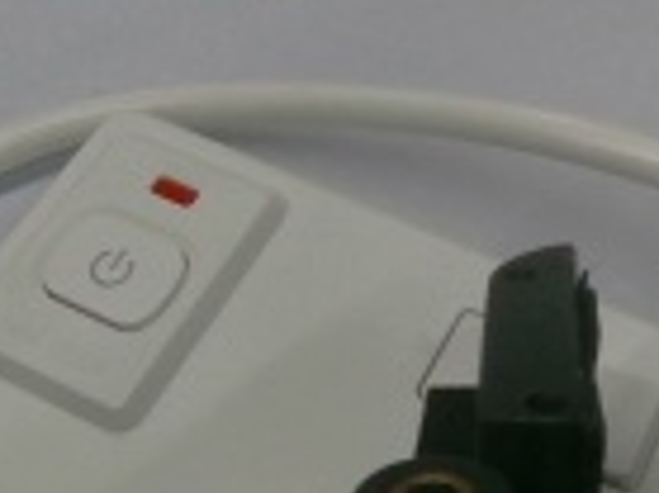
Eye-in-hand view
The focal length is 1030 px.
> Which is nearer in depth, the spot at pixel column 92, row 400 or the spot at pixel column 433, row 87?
The spot at pixel column 92, row 400.
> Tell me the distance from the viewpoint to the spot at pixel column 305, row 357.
13.4 cm.
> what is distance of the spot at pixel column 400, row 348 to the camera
13.2 cm.
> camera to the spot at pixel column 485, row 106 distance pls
15.6 cm.
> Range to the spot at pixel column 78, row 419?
13.4 cm.
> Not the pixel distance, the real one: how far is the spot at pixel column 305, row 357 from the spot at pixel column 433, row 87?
7.0 cm.
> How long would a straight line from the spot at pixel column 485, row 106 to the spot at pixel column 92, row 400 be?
7.0 cm.
